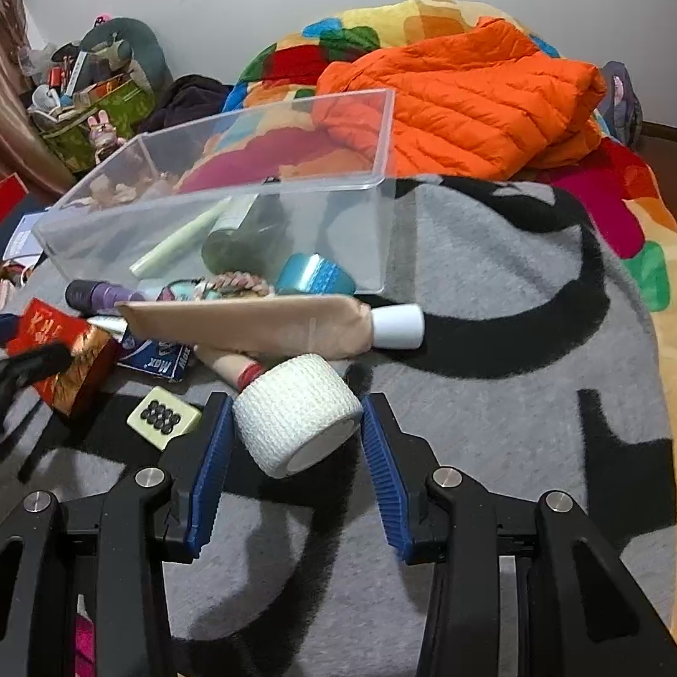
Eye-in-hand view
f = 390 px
Teleop here, how wide is the white bandage roll so I can set the jaws? approx. 0.036 m
Depth of the white bandage roll from the viewer? approx. 0.106 m
